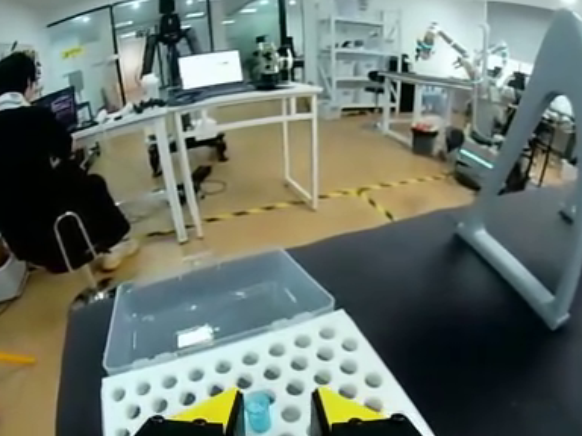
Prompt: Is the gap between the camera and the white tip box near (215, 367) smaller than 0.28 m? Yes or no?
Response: Yes

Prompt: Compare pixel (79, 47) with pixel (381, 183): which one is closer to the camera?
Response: pixel (381, 183)

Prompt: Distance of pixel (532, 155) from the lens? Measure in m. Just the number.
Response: 2.34

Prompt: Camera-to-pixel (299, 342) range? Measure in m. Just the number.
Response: 0.15

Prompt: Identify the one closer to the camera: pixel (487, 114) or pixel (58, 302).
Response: pixel (58, 302)

